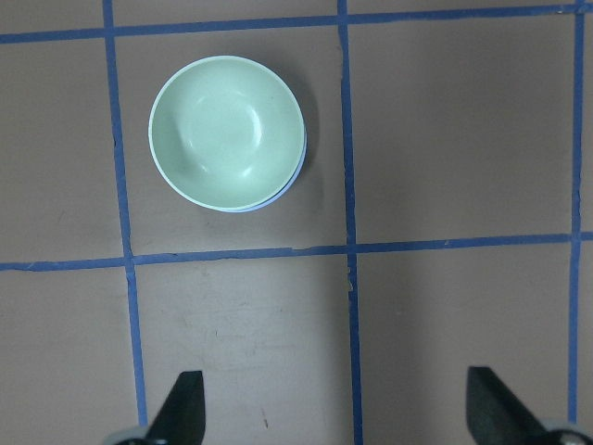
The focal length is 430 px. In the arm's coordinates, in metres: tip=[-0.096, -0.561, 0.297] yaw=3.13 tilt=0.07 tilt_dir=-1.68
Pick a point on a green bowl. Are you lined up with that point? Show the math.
Green bowl: pixel (227, 138)
Where the gripper would land: (311, 265)
Error right in the picture ≈ -0.084 m
Error up in the picture ≈ 0.136 m
Picture right, in the arm's axes = (cos(yaw), sin(yaw)) = (cos(3.13), sin(3.13)) = (-1.000, 0.012)
Picture up, in the arm's axes = (-sin(yaw), cos(yaw)) = (-0.012, -1.000)
Move = error right × picture right + error up × picture up = -0.084 × (-1.000, 0.012) + 0.136 × (-0.012, -1.000) = (0.082, -0.137) m
Goal = tip + move = (-0.096, -0.561) + (0.082, -0.137) = (-0.014, -0.698) m
Distance to move = √(0.082² + (-0.137)²) = 0.160 m
Lined up (within 0.02 m)? 0.160 ≥ 0.02, so no
